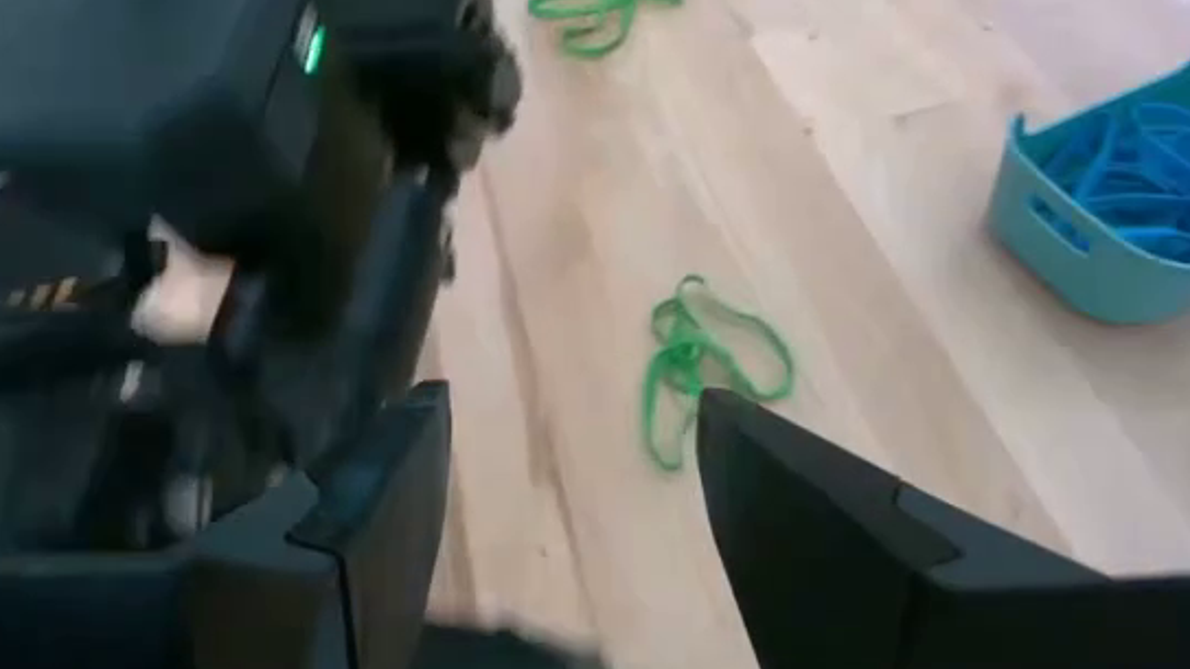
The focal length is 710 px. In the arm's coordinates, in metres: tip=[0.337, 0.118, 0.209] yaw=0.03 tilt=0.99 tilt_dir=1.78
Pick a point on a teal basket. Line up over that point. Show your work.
Teal basket: at (1127, 286)
Going straight down, the gripper lands at: (674, 636)
Offset right in the picture ≈ 0.200 m
Offset up in the picture ≈ 0.120 m
Picture right, in the arm's axes = (cos(yaw), sin(yaw)) = (cos(0.03), sin(0.03)) = (1.000, 0.030)
Picture up, in the arm's axes = (-sin(yaw), cos(yaw)) = (-0.030, 1.000)
Move = offset right * picture right + offset up * picture up = 0.200 * (1.000, 0.030) + 0.120 * (-0.030, 1.000) = (0.196, 0.126) m
New position = tip + move = (0.337, 0.118) + (0.196, 0.126) = (0.533, 0.244) m
Distance to move = sqrt(0.196^2 + 0.126^2) = 0.233 m
Lined up to begin with (within 0.02 m)? 0.233 >= 0.02, so no
